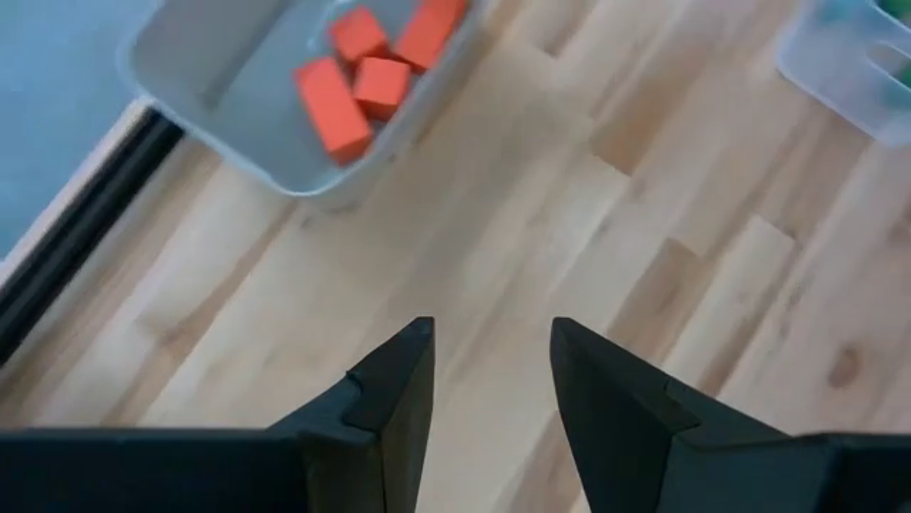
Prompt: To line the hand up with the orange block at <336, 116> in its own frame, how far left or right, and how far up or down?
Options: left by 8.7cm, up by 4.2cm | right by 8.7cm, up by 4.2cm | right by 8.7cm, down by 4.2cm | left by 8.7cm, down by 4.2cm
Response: left by 8.7cm, up by 4.2cm

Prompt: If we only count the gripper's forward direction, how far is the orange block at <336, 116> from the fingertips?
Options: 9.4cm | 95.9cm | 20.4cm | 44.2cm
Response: 20.4cm

